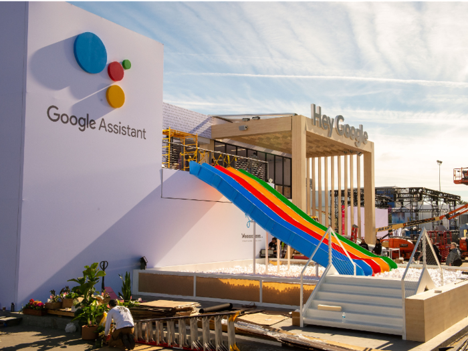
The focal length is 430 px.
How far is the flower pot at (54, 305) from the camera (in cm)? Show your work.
Opposite edges: (45, 305), (62, 305)
Actual span ≈ 41.6 cm
Span in pixels = 62 - 45 = 17 px
Depth = focal length · actual span / span in pixels = 430 · 41.6 / 17 = 1052.2 cm
